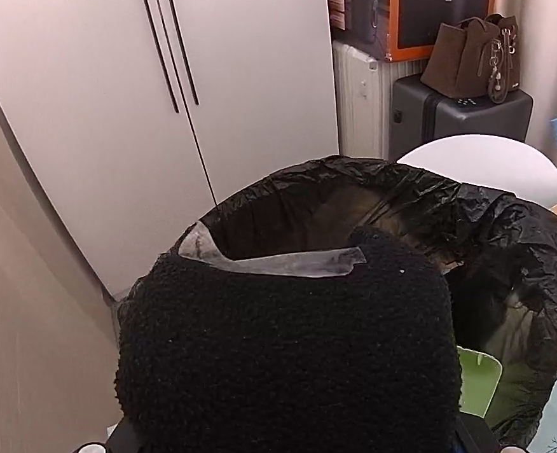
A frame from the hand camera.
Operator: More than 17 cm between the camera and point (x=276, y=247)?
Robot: yes
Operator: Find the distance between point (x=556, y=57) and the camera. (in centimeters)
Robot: 85.3
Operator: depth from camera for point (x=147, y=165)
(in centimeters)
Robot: 116.5
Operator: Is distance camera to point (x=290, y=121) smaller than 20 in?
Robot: no
